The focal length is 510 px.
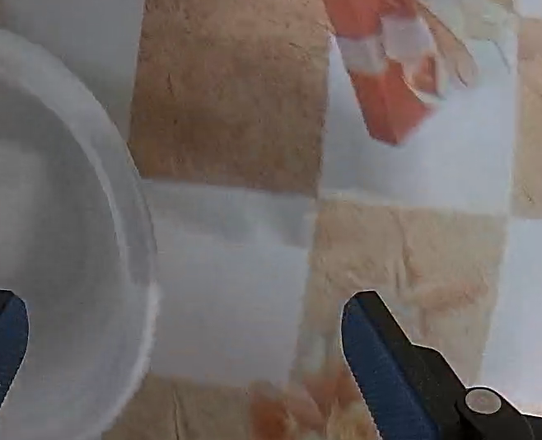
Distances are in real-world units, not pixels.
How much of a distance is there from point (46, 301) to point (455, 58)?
0.544 feet

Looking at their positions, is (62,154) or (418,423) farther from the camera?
(62,154)

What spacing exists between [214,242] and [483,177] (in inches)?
3.69

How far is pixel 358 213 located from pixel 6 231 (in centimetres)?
12.6

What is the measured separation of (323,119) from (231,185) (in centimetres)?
3.7

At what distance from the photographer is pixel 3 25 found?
0.168 meters

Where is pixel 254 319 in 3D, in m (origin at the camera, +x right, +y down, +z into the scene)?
(-0.005, 0.033, 0.169)

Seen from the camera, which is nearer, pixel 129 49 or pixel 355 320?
pixel 355 320

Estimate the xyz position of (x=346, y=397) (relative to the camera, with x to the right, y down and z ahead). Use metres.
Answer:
(0.028, 0.062, 0.169)

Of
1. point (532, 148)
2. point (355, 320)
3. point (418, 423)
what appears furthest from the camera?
point (532, 148)

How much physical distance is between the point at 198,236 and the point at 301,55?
2.72 inches

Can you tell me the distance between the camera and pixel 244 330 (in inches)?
6.66

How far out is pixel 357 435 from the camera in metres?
0.169

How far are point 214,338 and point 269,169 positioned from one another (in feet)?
0.196

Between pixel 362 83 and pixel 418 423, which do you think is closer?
pixel 418 423

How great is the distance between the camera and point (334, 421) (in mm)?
170

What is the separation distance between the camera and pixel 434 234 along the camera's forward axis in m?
0.164

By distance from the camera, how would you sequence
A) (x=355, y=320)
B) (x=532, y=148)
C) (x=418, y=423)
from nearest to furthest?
(x=418, y=423) → (x=355, y=320) → (x=532, y=148)

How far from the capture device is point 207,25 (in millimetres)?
163

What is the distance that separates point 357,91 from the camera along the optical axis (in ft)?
0.531

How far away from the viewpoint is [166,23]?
164 mm

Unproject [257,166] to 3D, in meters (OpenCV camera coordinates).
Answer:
(-0.004, -0.018, 0.166)

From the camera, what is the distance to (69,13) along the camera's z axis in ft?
0.544
